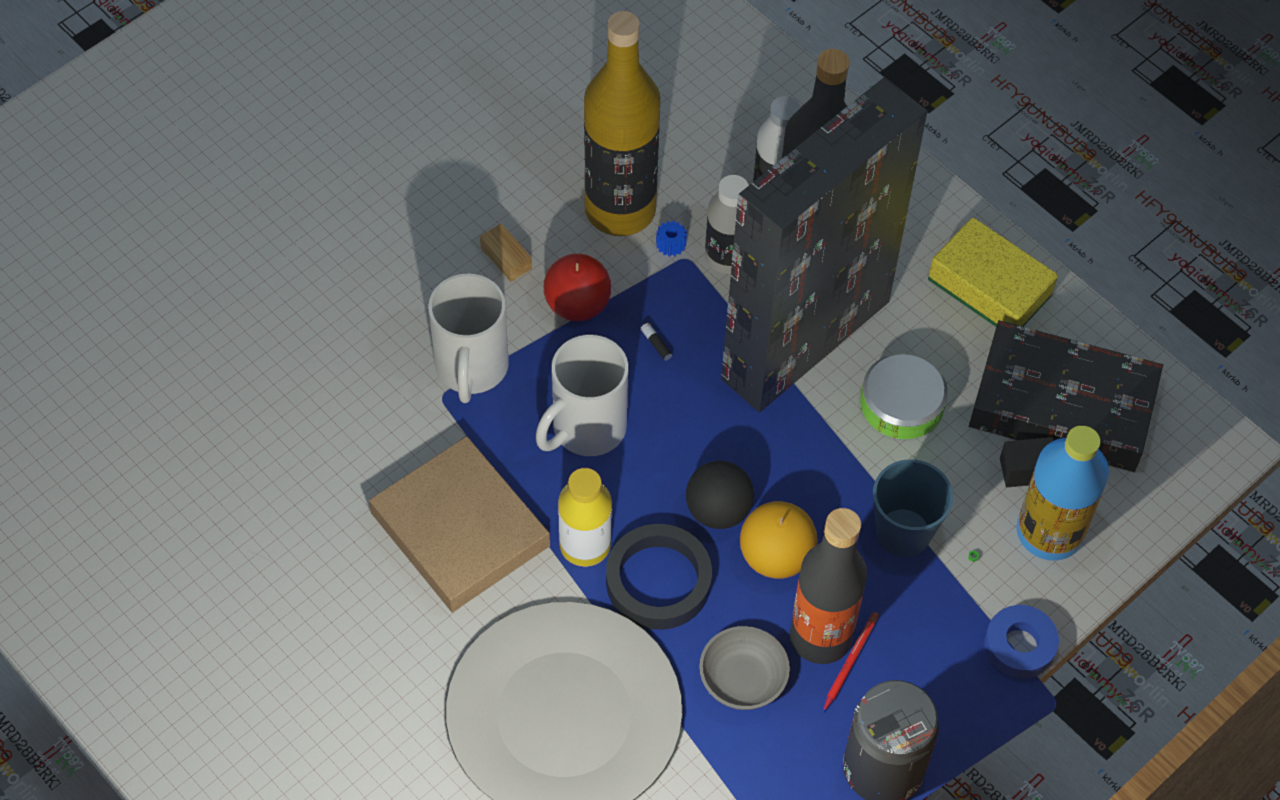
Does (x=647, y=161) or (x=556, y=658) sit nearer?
(x=556, y=658)

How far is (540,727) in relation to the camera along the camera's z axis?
2.166 m

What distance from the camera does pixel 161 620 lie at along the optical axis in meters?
2.220

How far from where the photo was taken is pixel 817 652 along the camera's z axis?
2187 millimetres

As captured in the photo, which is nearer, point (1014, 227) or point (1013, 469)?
point (1013, 469)

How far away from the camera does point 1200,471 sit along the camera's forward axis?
232.2 centimetres

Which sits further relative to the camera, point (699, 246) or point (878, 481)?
point (699, 246)

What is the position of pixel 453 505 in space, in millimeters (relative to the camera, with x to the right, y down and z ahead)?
(-180, 102, 2254)

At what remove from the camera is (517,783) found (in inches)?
83.87

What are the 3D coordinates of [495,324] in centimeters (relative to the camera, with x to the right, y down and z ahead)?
(-14.1, -7.4, 227.0)

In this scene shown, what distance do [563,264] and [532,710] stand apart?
466 millimetres

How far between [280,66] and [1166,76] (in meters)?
1.397

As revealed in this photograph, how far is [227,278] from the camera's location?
241.9 centimetres

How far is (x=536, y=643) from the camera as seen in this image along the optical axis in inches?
86.78

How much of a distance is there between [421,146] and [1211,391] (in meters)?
0.870

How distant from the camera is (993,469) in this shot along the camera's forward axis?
231.9 centimetres

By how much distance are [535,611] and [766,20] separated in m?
0.777
